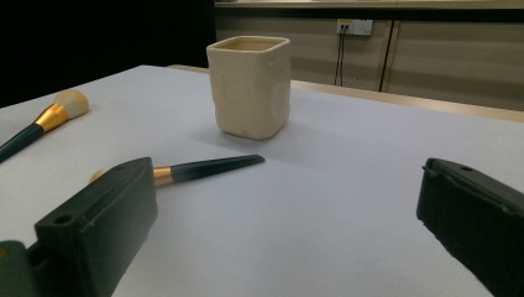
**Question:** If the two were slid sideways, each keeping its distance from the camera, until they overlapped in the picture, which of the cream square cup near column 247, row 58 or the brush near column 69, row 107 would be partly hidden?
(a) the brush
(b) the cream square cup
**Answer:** (a) the brush

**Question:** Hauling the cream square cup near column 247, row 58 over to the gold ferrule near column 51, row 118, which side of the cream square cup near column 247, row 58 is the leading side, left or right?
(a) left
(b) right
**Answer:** (a) left

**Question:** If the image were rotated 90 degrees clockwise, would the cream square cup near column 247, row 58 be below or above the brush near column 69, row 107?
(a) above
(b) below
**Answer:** (b) below

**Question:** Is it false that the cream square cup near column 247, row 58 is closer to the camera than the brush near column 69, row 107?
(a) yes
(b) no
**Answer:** (b) no

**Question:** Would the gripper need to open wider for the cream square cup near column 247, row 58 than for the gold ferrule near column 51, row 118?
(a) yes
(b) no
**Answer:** (a) yes

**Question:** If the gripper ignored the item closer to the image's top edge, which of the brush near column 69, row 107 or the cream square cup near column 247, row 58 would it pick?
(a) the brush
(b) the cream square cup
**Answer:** (a) the brush

